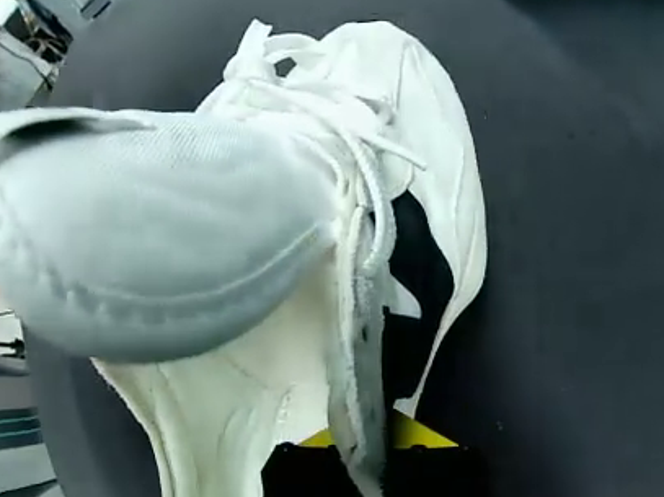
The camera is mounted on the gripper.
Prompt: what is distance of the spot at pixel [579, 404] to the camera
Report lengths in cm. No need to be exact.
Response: approx. 14 centimetres

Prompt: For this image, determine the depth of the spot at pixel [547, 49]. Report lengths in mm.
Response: approx. 197 millimetres

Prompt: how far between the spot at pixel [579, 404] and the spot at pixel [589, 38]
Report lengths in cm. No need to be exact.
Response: approx. 29 centimetres

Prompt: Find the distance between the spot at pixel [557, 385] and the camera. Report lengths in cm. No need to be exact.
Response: approx. 15 centimetres

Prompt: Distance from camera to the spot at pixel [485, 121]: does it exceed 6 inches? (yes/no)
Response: yes

